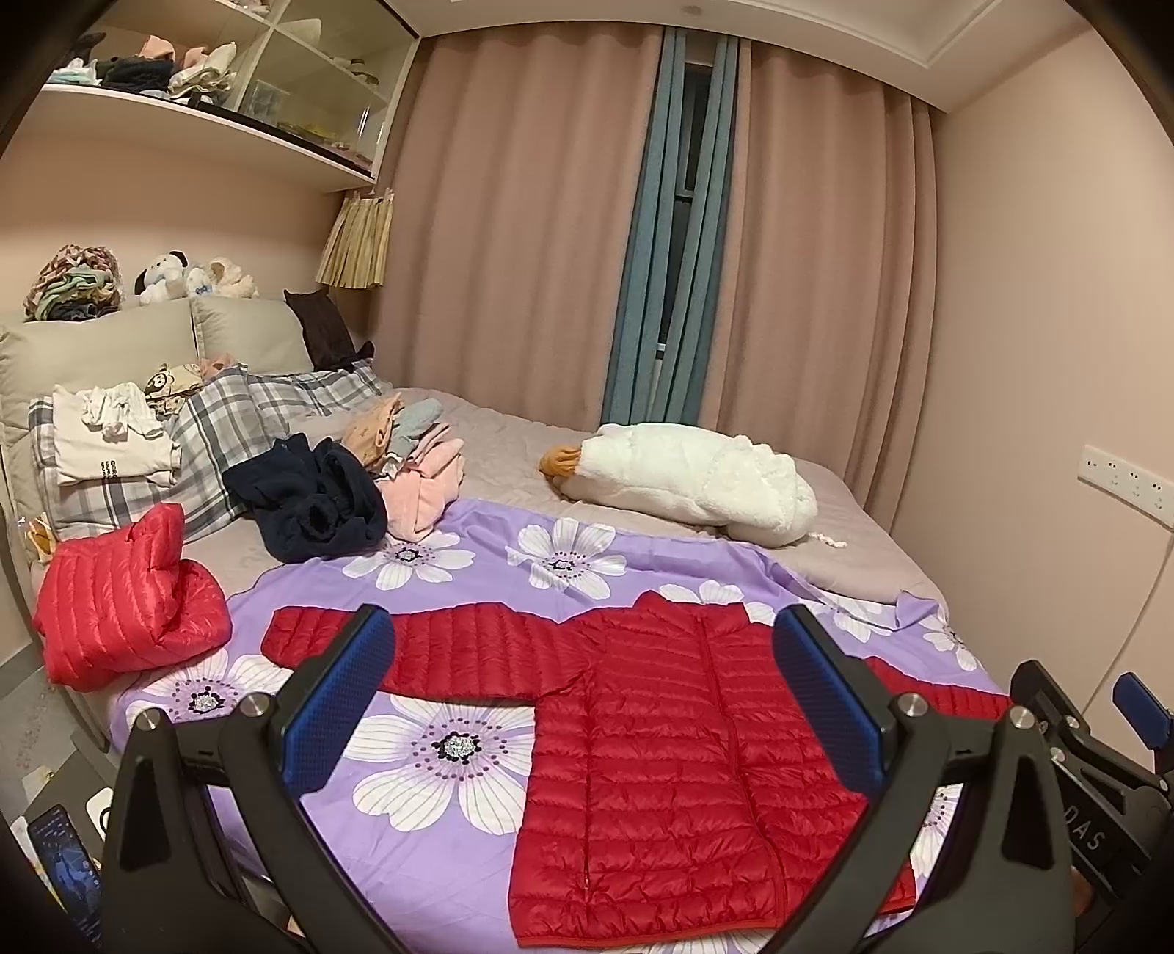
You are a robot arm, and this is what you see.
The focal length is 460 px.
depth reading for the dark navy garment = 67 centimetres
range the dark navy garment near (316, 500) to the purple flowered sheet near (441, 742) = 48 centimetres
the white plush goose near (683, 478) / the red quilted puffer jacket near (683, 764) distance = 60 centimetres
